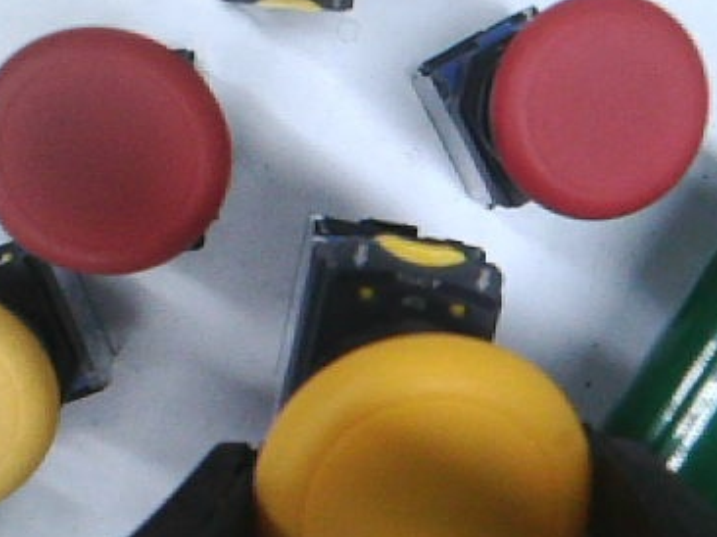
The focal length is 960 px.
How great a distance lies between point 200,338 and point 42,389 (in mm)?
77

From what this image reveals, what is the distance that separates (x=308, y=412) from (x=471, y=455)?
0.020 m

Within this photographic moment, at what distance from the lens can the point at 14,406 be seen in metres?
0.157

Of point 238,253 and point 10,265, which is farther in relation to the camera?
point 238,253

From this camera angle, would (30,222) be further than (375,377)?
Yes

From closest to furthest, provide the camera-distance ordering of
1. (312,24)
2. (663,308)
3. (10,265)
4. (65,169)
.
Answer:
(65,169), (10,265), (312,24), (663,308)

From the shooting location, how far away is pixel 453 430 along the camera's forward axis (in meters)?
0.111

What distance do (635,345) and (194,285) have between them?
0.114 m

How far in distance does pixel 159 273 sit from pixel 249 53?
0.182ft

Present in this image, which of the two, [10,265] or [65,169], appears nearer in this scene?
[65,169]

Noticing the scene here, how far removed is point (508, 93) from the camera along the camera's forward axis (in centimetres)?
15.9

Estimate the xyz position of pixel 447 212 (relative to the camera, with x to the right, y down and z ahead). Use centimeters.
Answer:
(2.2, -1.4, 23.6)

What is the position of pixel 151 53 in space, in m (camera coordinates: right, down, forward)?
(-0.032, -0.033, 0.151)

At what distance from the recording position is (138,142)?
15.2 cm

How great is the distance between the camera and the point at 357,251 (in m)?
0.150

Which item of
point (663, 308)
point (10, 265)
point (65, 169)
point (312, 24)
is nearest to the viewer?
point (65, 169)

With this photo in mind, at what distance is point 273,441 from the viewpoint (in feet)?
0.377

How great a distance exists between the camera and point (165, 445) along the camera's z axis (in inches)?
9.34

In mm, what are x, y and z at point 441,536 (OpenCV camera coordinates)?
(10, 31, 112)

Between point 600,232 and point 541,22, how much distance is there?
0.094m

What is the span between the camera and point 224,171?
0.157m

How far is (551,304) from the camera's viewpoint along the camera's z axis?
24.3 centimetres

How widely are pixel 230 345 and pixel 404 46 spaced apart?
3.28 inches
